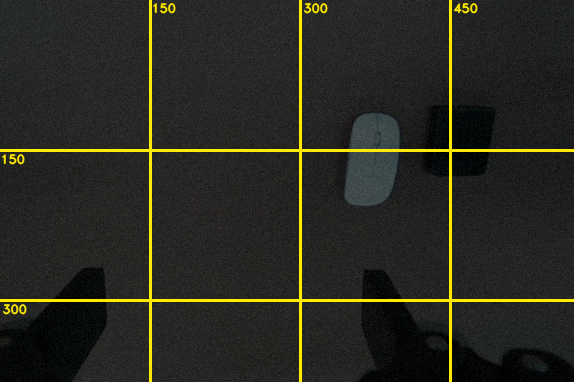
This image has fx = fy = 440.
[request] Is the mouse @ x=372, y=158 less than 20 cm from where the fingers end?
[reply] No
